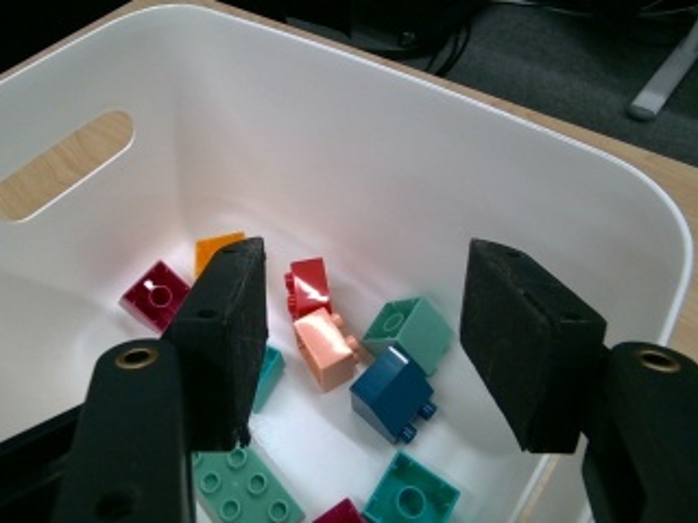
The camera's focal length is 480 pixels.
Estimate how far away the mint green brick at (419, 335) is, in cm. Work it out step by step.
Real size ≈ 4.3 cm
Endpoints: (378, 314), (448, 350)
Size in the image = √((448 - 378)² + (350 - 314)²) = 79 px
Depth = focal length × real size / size in the image = 480 × 4.3 / 79 = 26.1 cm
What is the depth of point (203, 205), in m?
0.33
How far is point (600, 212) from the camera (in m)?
0.16
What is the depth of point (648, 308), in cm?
13.6
